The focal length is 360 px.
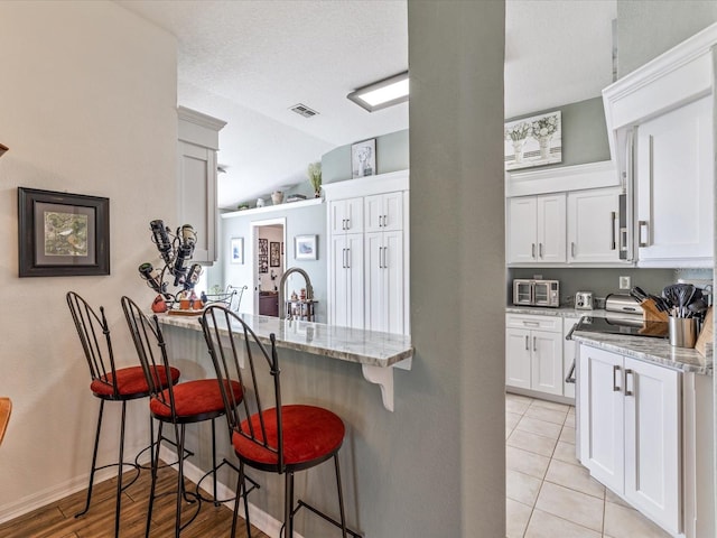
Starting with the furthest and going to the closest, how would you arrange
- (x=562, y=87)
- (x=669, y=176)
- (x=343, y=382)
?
(x=562, y=87)
(x=669, y=176)
(x=343, y=382)

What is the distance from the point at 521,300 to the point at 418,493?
3257 millimetres

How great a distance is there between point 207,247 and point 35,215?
42.1 inches

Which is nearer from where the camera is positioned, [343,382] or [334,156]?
[343,382]

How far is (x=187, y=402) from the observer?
1.59m

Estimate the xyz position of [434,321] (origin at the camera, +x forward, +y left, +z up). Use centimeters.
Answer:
(120, -25, -17)

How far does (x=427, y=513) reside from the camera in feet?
4.09

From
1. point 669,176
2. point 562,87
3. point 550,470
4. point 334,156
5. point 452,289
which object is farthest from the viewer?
point 334,156

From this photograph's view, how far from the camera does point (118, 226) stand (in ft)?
7.73

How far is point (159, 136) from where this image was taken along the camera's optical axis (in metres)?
2.57

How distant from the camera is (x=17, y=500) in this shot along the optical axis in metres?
1.97

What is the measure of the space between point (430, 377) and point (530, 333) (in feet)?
9.70

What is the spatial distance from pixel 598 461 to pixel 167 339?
2.83 metres

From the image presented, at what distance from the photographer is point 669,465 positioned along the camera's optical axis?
5.72 ft

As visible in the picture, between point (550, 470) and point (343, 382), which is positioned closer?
point (343, 382)

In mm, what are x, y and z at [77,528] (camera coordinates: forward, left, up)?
(1854, 1443, -1334)

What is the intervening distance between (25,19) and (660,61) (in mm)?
3404

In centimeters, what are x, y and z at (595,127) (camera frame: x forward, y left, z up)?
(376, -247, 148)

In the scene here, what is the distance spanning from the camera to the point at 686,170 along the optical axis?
1.91 m

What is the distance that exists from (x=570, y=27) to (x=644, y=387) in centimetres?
256

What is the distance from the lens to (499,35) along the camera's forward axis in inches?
53.8

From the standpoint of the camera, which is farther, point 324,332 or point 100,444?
point 100,444

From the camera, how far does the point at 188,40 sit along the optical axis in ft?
8.91
